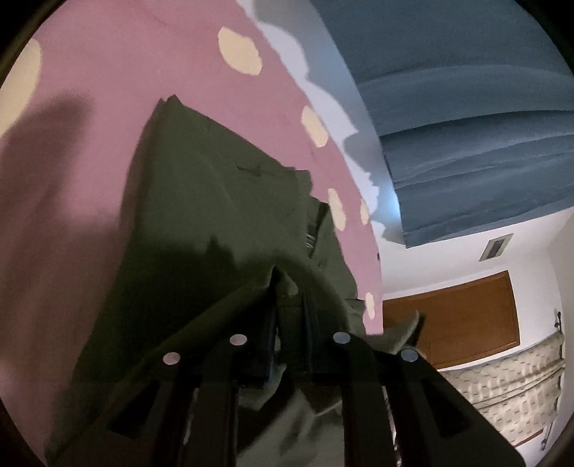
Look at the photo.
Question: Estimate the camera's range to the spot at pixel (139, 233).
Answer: About 4.2 in.

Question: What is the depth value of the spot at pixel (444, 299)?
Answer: About 76.0 in.

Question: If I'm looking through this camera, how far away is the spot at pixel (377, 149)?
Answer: About 30.7 in.

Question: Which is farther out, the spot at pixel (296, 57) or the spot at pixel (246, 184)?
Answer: The spot at pixel (296, 57).

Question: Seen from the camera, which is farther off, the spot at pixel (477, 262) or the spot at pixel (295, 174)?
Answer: The spot at pixel (477, 262).

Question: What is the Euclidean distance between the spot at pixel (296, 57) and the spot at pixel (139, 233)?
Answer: About 27.0 in.

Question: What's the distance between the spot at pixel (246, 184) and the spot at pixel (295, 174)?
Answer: About 4.2 in.

